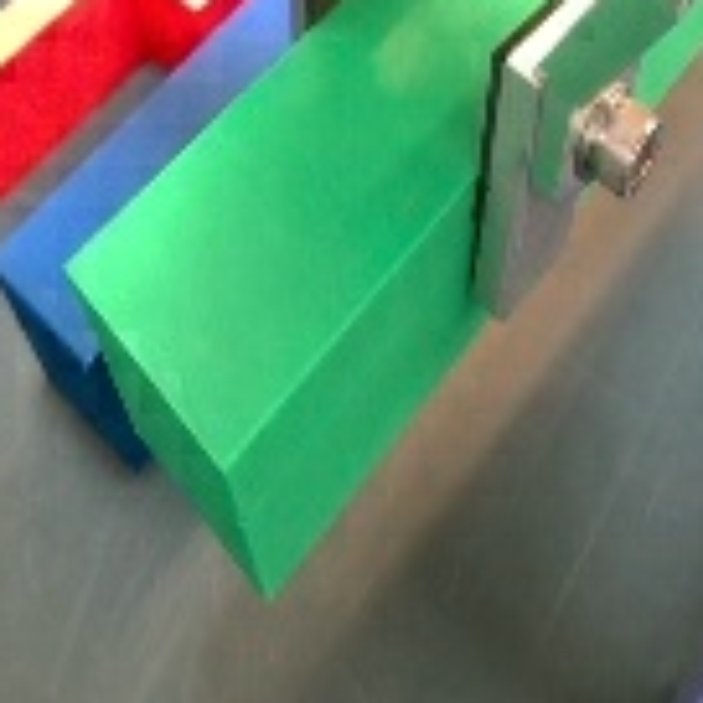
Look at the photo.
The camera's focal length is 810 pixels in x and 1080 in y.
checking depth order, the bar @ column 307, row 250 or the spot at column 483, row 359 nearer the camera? The bar @ column 307, row 250
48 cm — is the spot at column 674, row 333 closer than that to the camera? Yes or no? Yes
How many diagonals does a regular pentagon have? A regular pentagon has five diagonals.
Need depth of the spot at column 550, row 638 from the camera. Roughly 17.8 cm
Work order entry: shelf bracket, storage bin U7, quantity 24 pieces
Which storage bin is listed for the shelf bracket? The shelf bracket is listed in storage bin U7.
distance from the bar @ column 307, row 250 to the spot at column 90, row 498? Roughly 10.0 cm
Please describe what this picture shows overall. A bright green rectangular block fills the middle of the view, with a metallic piece carrying a round silver fitting against its right side. A blue block sits behind it on the left, and something red is in the upper left corner. The surface underneath is a dull grey, and the picture is somewhat blurry.
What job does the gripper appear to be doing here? It seems to be handling or lining up with a green block.
